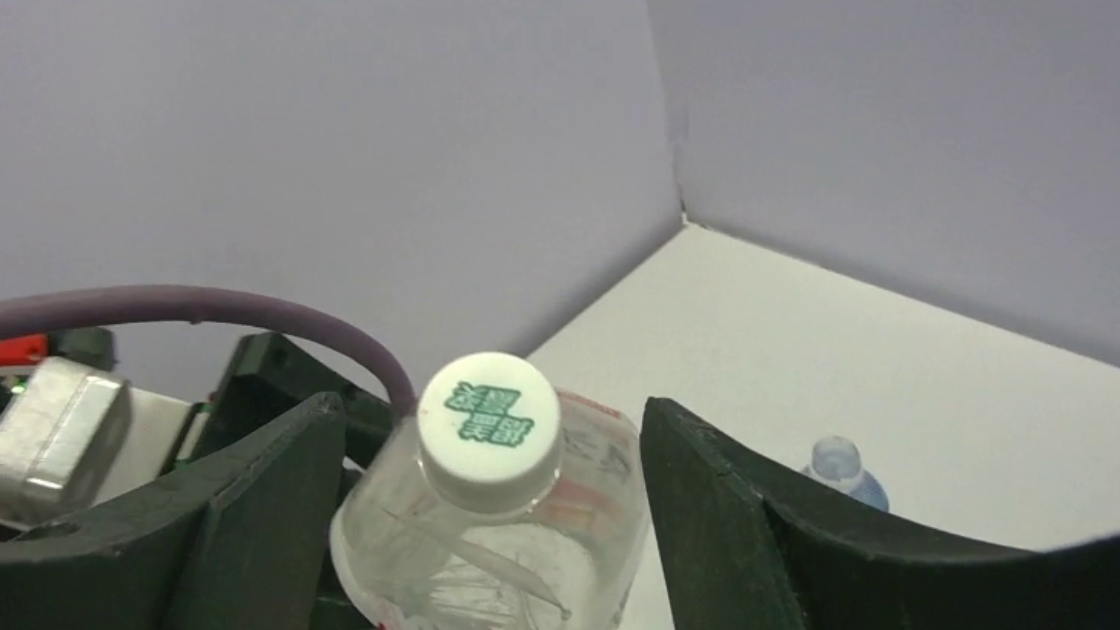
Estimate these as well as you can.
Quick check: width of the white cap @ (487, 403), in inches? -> 1.1 in
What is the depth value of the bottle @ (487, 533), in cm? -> 15.3 cm
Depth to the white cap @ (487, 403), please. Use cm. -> 13.7 cm
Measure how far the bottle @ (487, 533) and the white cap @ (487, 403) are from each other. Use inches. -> 1.4 in
